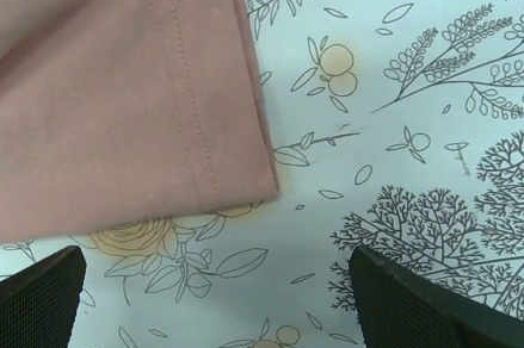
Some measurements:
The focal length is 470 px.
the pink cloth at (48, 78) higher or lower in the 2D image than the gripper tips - Higher.
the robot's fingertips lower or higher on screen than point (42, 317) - Higher.
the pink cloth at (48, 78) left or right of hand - Left.
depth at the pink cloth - 16.7 cm.
